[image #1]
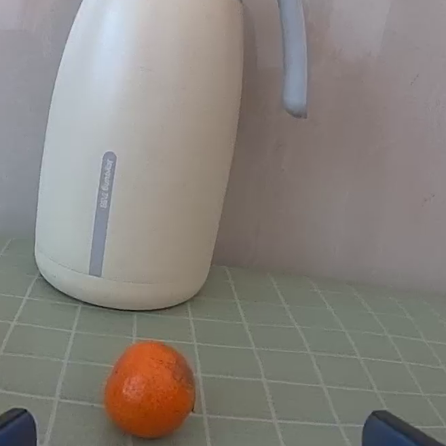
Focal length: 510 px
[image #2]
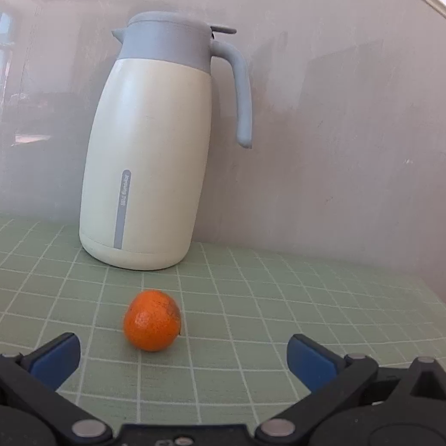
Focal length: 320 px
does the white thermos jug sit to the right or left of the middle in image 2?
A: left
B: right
A
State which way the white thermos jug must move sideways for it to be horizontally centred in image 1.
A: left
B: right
B
